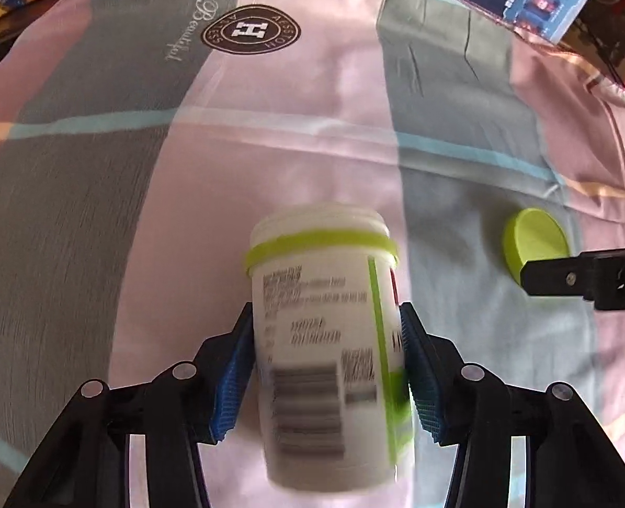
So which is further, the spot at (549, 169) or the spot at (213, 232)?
spot at (549, 169)

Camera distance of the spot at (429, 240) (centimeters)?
15.8

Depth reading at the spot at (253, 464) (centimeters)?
10.9

